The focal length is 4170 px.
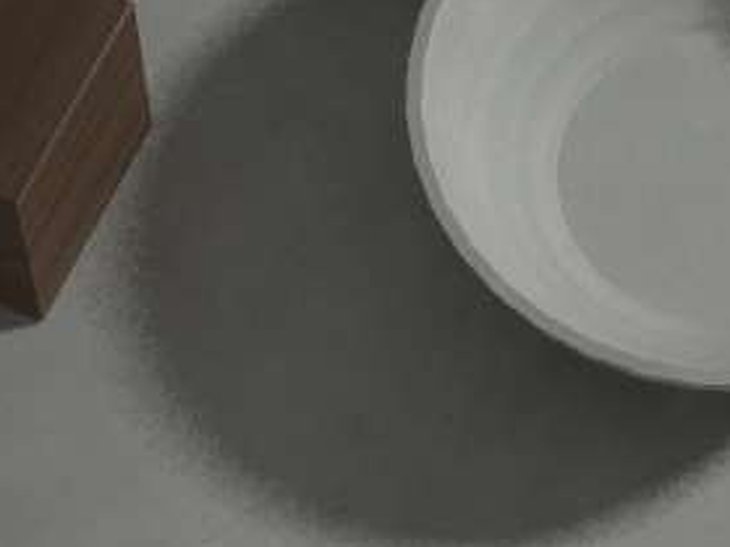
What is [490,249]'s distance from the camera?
2.648ft

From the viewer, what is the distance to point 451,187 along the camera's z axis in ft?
2.65

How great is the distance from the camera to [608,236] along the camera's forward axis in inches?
32.66

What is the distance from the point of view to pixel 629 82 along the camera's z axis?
84.6 centimetres

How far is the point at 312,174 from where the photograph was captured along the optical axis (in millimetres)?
843
